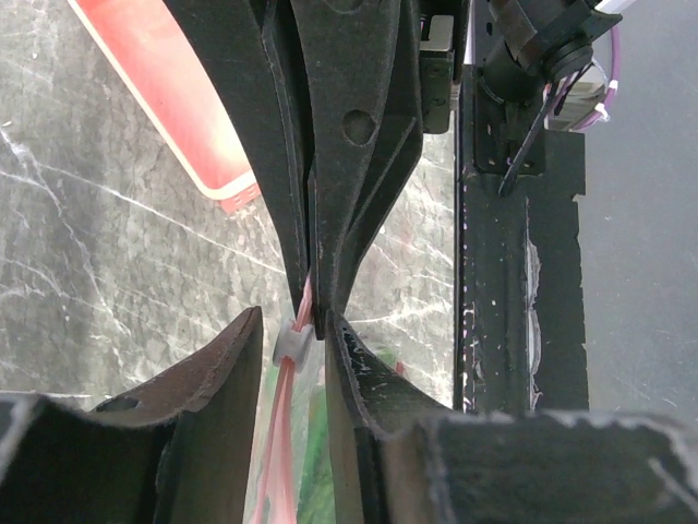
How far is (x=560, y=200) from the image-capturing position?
48.1cm

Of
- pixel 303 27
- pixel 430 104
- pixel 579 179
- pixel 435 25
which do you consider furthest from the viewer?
pixel 579 179

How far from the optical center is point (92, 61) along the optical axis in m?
0.462

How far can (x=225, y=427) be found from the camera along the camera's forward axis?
84 mm

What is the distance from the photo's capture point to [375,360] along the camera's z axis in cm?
10.1

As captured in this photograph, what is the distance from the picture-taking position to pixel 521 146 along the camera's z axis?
0.464 m

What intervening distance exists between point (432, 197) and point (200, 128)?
9.44 inches

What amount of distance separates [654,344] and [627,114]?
9.25 inches

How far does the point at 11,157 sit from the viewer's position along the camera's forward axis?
1.431 feet

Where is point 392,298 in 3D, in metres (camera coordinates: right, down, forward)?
(0.040, 0.035, 0.451)

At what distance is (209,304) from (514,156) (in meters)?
0.326

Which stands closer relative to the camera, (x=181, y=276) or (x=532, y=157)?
(x=181, y=276)

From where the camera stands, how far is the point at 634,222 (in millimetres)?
486

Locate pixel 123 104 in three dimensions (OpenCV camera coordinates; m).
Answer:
(-0.227, -0.159, 0.457)

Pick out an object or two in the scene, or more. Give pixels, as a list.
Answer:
- zipper (281, 448)

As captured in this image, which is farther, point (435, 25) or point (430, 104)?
point (430, 104)

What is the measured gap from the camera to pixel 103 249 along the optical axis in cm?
43.0

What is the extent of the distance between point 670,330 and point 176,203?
490 millimetres
